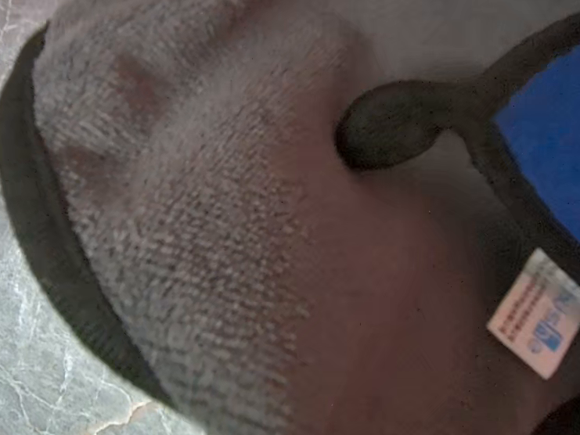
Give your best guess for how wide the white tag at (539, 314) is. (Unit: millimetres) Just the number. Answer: 26
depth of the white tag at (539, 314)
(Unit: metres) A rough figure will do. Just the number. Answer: 0.17
